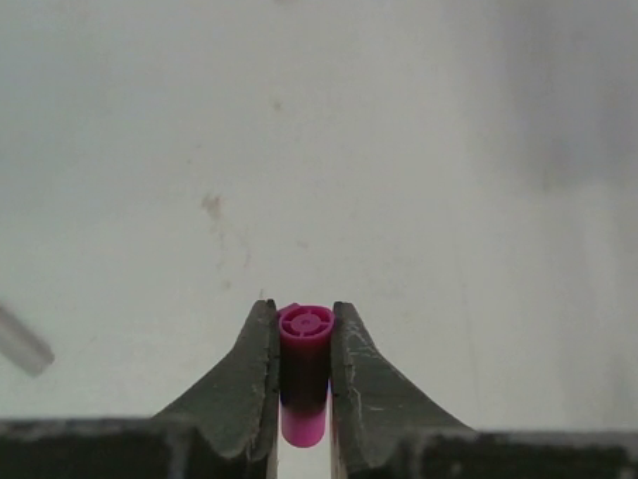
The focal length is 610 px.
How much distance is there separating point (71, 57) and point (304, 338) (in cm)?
21.4

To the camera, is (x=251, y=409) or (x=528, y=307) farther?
(x=528, y=307)

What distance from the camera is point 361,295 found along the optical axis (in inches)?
13.92

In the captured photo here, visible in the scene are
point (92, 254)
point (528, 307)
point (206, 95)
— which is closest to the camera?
point (92, 254)

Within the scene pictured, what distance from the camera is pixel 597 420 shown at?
47.4cm

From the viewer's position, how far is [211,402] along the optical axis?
86 millimetres

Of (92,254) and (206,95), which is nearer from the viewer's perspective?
(92,254)

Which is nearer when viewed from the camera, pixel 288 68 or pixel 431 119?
pixel 288 68

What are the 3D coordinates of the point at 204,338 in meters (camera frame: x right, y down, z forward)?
(-0.056, 0.048, 0.295)

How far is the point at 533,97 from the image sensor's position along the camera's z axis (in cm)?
47.2

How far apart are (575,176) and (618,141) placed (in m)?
0.08

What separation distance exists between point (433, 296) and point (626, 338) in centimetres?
22.9

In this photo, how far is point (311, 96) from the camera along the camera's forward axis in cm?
34.9

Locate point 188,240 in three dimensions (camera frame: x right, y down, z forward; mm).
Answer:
(-64, 0, 296)

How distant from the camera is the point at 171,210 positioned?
0.960 feet

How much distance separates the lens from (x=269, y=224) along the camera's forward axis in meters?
0.32

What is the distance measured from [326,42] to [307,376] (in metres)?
0.28

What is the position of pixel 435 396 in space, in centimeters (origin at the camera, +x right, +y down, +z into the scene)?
(7.3, 9.9, 37.9)

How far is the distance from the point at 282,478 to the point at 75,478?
30.0cm

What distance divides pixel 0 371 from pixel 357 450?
22.5cm

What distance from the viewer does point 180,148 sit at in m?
0.30

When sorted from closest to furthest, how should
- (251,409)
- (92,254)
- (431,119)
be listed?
(251,409)
(92,254)
(431,119)

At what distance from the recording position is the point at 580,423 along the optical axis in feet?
1.51
